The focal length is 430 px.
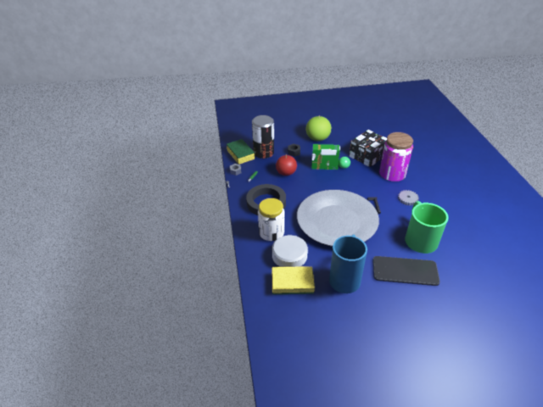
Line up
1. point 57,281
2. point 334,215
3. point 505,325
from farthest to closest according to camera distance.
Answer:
point 57,281 → point 334,215 → point 505,325

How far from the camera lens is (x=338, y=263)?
2.993ft

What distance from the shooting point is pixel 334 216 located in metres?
1.145

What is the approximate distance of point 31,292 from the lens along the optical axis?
2.132 m

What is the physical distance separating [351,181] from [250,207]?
0.319 meters

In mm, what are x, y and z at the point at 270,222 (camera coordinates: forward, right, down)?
(1037, -3, 46)

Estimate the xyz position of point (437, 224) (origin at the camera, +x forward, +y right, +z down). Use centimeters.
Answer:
(106.0, 41.1, 5.1)

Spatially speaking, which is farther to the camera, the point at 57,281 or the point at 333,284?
the point at 57,281

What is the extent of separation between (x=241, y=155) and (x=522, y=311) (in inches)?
32.97

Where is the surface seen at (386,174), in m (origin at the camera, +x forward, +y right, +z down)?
(1.242, 0.334, -0.085)

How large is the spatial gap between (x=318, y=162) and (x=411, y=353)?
2.029 feet

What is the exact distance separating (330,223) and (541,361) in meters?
0.538

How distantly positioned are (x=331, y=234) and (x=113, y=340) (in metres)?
1.314

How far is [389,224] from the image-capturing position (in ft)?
3.692

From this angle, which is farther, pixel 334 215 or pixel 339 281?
pixel 334 215

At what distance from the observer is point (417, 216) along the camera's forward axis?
1.070 m

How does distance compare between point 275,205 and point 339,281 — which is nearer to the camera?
point 339,281

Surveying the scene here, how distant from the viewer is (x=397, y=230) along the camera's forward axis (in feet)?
3.638

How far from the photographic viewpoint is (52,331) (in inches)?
77.46

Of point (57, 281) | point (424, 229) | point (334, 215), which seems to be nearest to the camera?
point (424, 229)

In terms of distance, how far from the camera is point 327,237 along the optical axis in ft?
3.548

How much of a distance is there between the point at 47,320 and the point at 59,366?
0.272 m

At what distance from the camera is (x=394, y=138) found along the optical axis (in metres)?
1.194
